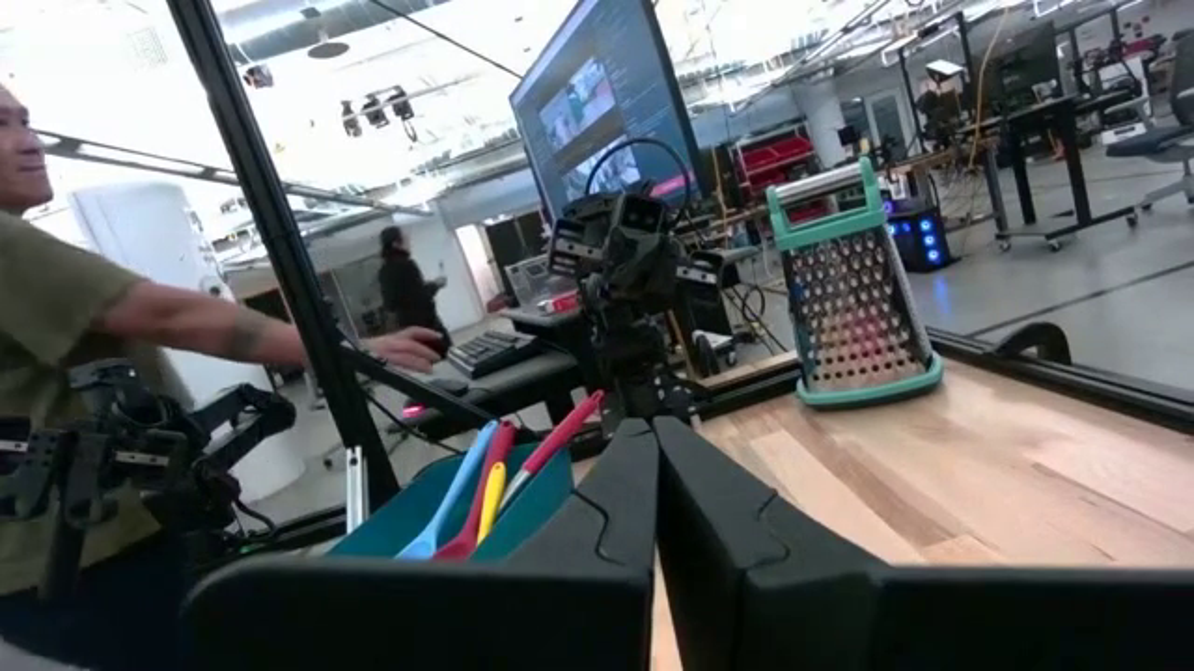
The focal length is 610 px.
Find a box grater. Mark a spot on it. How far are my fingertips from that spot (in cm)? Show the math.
Where the fingertips would meet: at (655, 440), depth: about 10.9 cm
Box grater: at (868, 360), depth: about 64.9 cm
Forward = object depth - fingertip depth = 64.9 - 10.9 = 54.0 cm
Right of the fingertips: about 28.2 cm
Down from the fingertips: about 0.6 cm
Straight-line distance = sqrt(forward^2 + right^2 + down^2) = sqrt(54.0^2 + 28.2^2 + 0.6^2) = 60.9 cm
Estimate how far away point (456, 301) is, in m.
5.199
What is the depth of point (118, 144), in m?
3.374
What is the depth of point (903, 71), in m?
4.997
